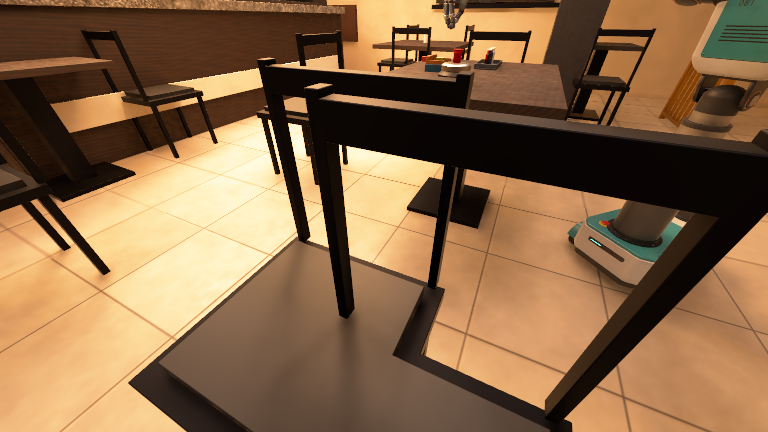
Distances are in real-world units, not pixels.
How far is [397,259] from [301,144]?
5.827 feet

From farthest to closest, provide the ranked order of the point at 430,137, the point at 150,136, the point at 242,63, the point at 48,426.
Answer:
the point at 242,63 > the point at 150,136 > the point at 48,426 > the point at 430,137

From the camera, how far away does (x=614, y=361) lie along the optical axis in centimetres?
31.7

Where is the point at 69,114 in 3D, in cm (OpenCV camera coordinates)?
(-227.1, -73.3, 199.3)

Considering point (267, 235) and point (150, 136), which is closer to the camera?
point (267, 235)

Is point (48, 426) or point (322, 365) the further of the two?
point (48, 426)

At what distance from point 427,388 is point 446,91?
0.46 m

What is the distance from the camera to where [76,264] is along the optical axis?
135.4 cm

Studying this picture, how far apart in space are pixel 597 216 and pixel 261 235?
1.71 meters

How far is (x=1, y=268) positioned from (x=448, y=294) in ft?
7.00

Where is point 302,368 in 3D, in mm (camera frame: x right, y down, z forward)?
(-138, 258, 467)

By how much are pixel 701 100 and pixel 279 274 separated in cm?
141.4

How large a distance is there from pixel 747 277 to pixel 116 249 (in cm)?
310.2

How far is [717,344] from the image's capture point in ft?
3.36

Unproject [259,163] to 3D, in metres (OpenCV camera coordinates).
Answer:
(-1.038, -0.438, 2.300)

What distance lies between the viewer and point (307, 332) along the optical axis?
52.1 centimetres

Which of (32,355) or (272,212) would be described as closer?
(32,355)

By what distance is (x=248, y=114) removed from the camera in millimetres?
3347

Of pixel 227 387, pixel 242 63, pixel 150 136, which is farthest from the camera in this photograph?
pixel 242 63

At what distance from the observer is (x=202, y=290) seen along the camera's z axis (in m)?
1.23

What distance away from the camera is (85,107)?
2.06 m

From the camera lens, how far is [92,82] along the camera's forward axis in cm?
208.5

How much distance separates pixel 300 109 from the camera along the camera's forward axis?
5.909 ft
